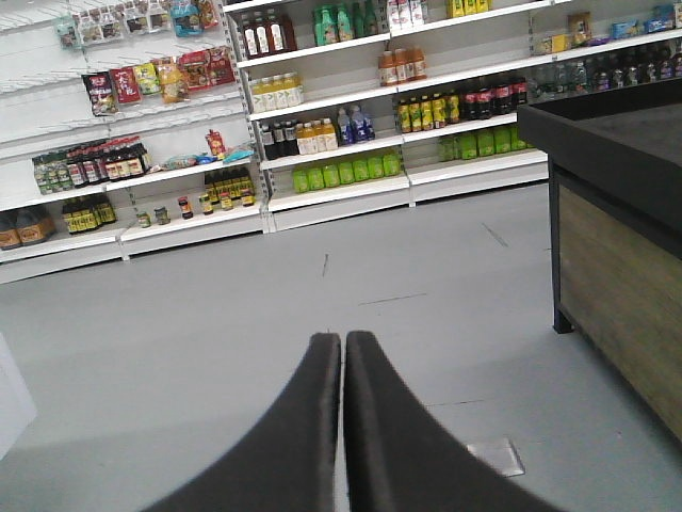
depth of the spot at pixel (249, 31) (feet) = 9.7
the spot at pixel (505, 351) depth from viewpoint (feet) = 5.5
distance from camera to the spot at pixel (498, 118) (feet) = 10.3
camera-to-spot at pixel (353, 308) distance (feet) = 7.0
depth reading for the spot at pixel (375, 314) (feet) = 6.7
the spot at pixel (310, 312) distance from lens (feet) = 7.1
